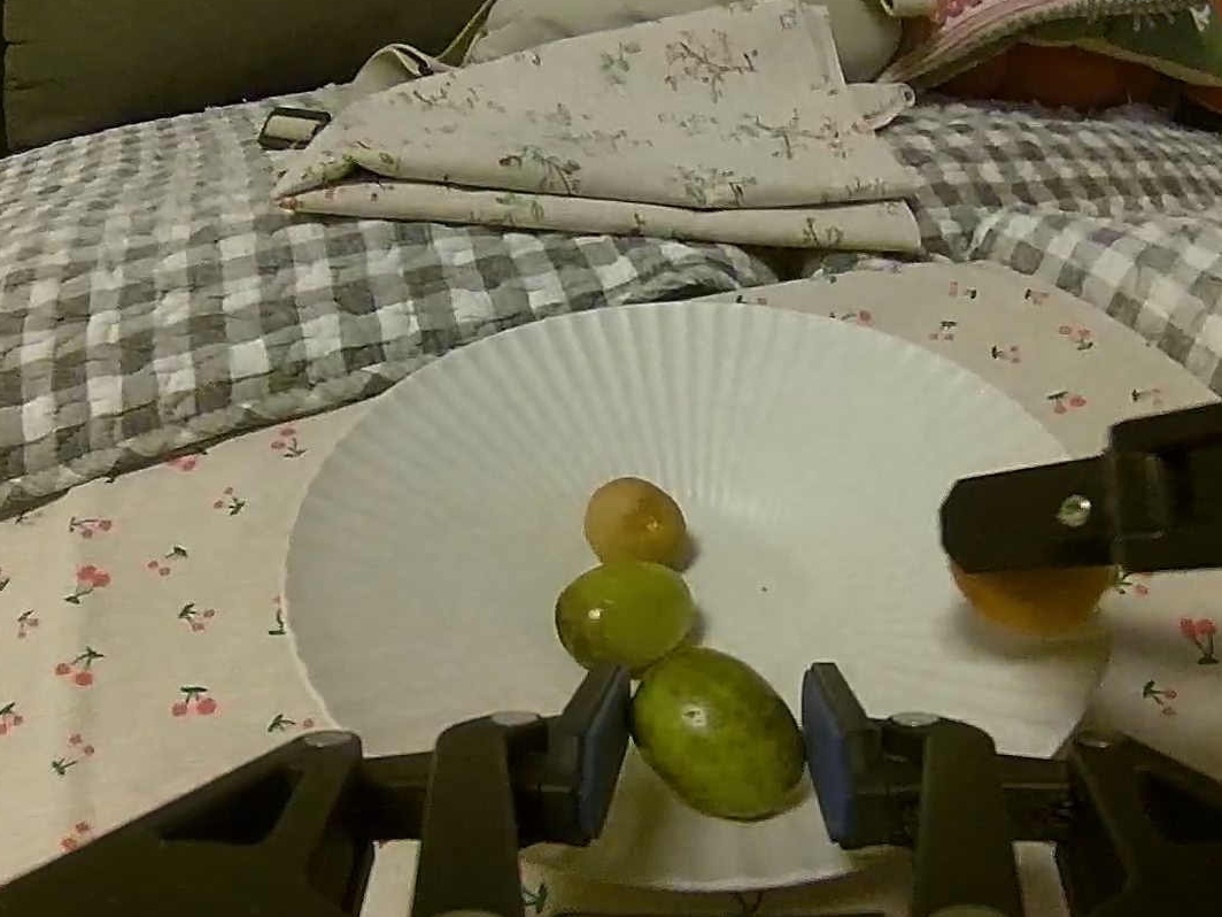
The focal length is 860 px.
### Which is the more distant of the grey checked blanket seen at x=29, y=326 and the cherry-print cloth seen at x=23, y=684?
the grey checked blanket

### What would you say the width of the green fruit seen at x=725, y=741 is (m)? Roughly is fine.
approximately 0.03m

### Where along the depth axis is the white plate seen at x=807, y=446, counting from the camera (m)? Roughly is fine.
approximately 0.27m

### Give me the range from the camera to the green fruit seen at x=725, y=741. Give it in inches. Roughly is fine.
approximately 6in

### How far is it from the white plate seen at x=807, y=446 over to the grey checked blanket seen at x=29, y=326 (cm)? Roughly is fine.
approximately 32cm

